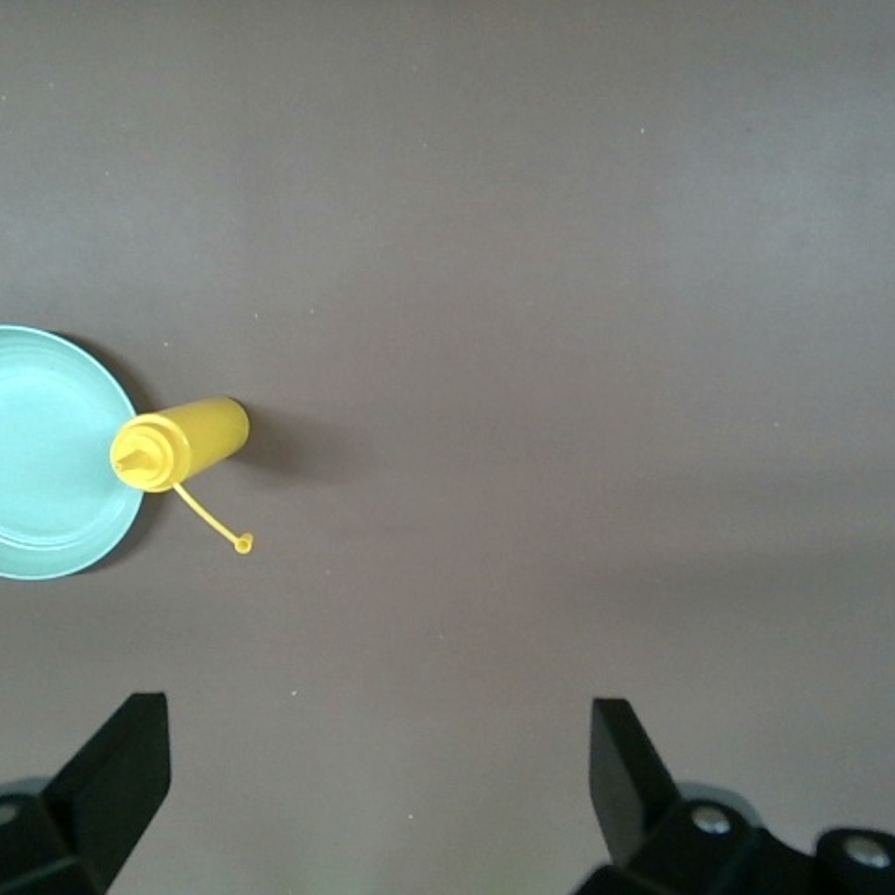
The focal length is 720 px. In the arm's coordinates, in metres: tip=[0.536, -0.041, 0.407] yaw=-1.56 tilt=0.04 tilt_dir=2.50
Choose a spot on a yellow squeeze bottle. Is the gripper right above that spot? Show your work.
Yellow squeeze bottle: pixel (161, 448)
Spot straight below the gripper: (426, 450)
Offset right in the picture ≈ -0.151 m
Offset up in the picture ≈ 0.025 m
Picture right, in the arm's axes = (cos(yaw), sin(yaw)) = (cos(-1.56), sin(-1.56)) = (0.011, -1.000)
Picture up, in the arm's axes = (-sin(yaw), cos(yaw)) = (1.000, 0.011)
Move = offset right × picture right + offset up × picture up = -0.151 × (0.011, -1.000) + 0.025 × (1.000, 0.011) = (0.023, 0.151) m
Target = tip + move = (0.536, -0.041) + (0.023, 0.151) = (0.559, 0.110) m
Length of the move = √(0.023² + 0.151²) = 0.153 m
Lined up (within 0.02 m)? 0.153 ≥ 0.02, so no
